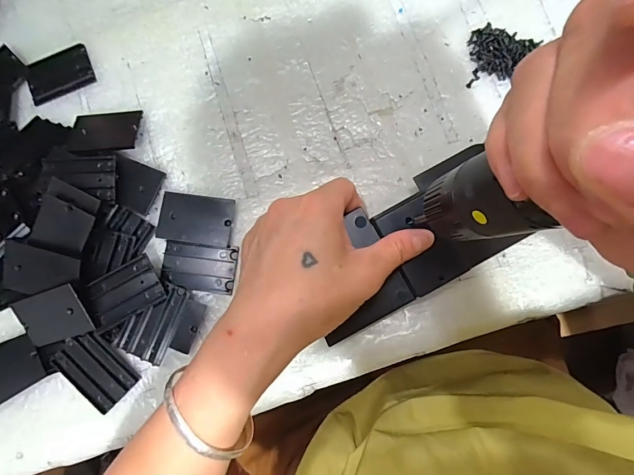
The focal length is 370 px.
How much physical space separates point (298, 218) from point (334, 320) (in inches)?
2.30

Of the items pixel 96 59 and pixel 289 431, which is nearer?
pixel 96 59

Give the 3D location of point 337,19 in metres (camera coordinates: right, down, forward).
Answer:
(0.016, -0.175, 0.294)

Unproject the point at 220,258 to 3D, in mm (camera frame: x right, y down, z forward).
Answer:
(-71, 15, 267)

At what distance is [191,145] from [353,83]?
13.5 centimetres

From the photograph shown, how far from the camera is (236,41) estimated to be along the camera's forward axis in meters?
0.295

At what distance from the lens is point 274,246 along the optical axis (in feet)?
0.656

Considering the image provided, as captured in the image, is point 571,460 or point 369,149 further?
point 369,149

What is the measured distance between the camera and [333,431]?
0.356 meters

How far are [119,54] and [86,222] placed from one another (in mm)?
150

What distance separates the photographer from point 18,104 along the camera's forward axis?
0.959 feet

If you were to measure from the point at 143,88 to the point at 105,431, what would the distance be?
0.260 m

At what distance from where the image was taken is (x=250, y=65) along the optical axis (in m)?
0.291

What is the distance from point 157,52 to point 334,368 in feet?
0.940

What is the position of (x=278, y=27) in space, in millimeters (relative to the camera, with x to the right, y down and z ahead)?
(-31, -169, 294)

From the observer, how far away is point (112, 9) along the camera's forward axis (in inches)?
12.05

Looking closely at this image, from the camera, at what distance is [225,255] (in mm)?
267

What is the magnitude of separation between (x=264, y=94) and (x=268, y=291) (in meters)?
0.172

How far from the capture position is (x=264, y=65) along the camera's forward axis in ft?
0.953

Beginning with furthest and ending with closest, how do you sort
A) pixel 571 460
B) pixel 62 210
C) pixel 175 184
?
pixel 175 184
pixel 62 210
pixel 571 460

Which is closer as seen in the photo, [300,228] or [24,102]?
[300,228]

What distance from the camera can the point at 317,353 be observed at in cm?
25.4

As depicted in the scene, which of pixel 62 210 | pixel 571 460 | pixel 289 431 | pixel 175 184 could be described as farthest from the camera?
pixel 289 431
